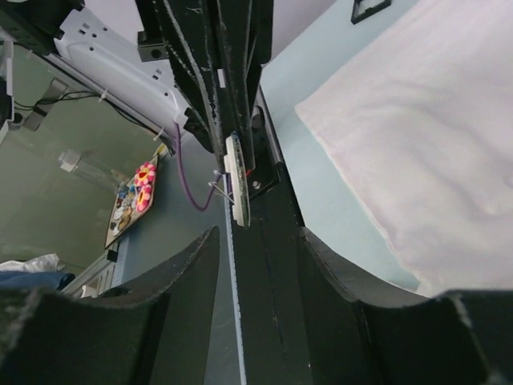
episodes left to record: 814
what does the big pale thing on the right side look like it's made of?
It looks like soft woven fabric.
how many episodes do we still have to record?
There are 814 episodes left to record.
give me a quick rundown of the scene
The view is tilted, with a light blue tabletop on the right holding a pale pinkish-grey cloth. Black and white robot hardware with a purple cable comes in from the upper left, and black gripper fingers are at the bottom. Past the table edge there's a greenish floor area with a clear container and a panel with a bright red, pink and yellow pattern.
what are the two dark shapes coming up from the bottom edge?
They're the black fingers of the gripper this camera is mounted with.
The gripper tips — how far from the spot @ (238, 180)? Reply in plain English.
Estimated at 3 cm.
